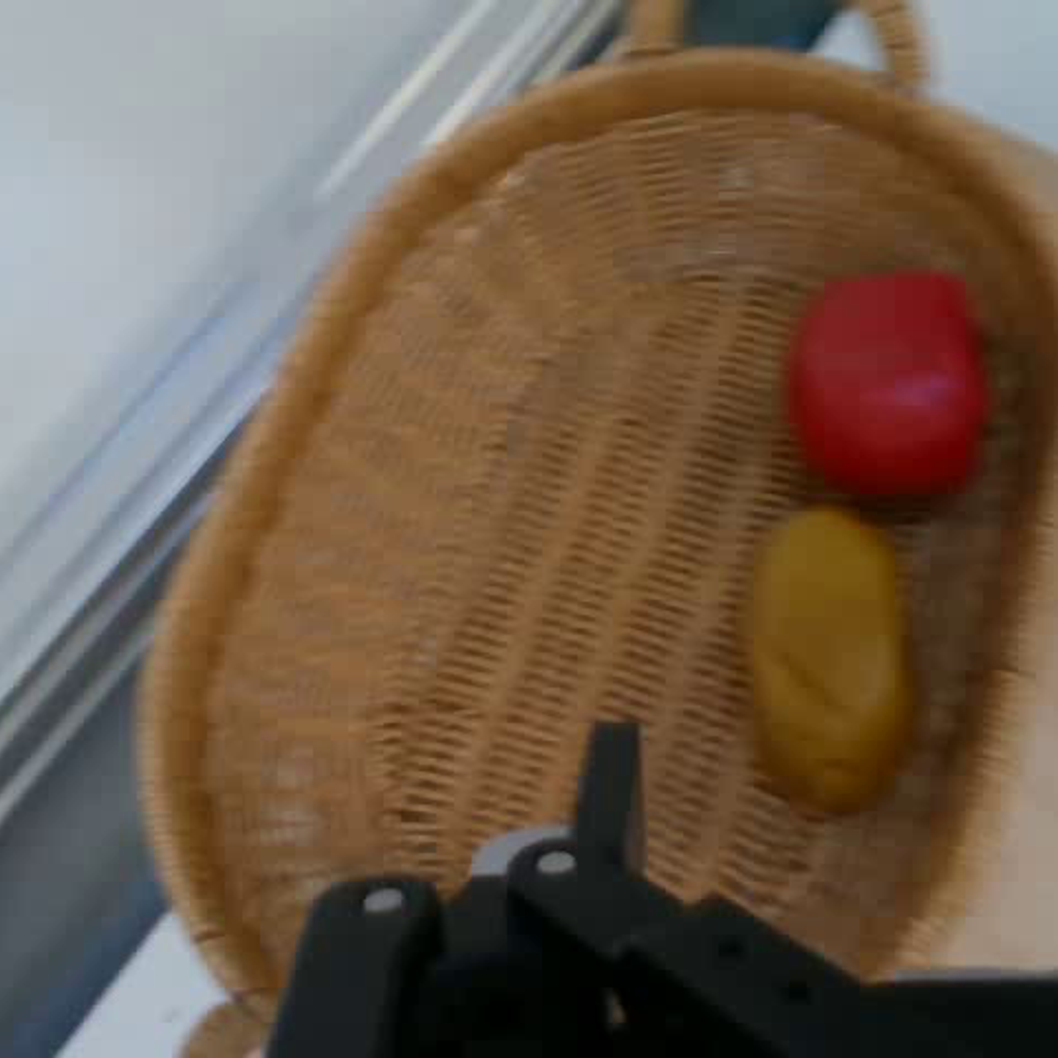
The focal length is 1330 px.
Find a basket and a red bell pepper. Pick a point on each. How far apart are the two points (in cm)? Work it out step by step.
Basket: pixel (466, 554), depth ≈ 49.0 cm
Red bell pepper: pixel (887, 382), depth ≈ 41.3 cm
Offset in the image plane ≈ 15.3 cm
Depth offset = 49.0 - 41.3 = 7.7 cm
Straight-line distance = sqrt(offset in the image plane^2 + depth offset^2) = sqrt(15.3^2 + 7.7^2) = 17.1 cm
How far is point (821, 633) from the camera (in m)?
0.40
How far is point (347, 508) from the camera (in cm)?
47.1
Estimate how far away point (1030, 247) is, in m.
0.43
